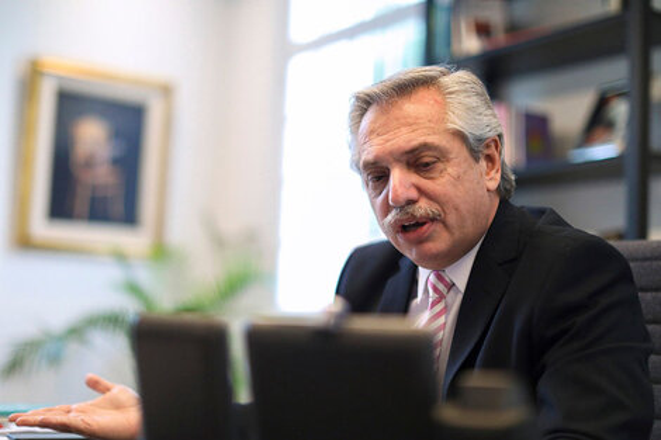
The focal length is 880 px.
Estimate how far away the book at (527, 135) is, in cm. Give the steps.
Endpoints: (506, 102), (520, 168)
Actual span ≈ 26.1 cm
Span in the image = √((520 - 506)² + (168 - 102)²) = 67 px
Depth = focal length · actual span / span in the image = 880 · 26.1 / 67 = 342.8 cm
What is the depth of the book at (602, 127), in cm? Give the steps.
Endpoints: (624, 84), (586, 161)
Actual span ≈ 30.9 cm
Span in the image = √((624 - 586)² + (161 - 84)²) = 86 px
Depth = focal length · actual span / span in the image = 880 · 30.9 / 86 = 316.2 cm
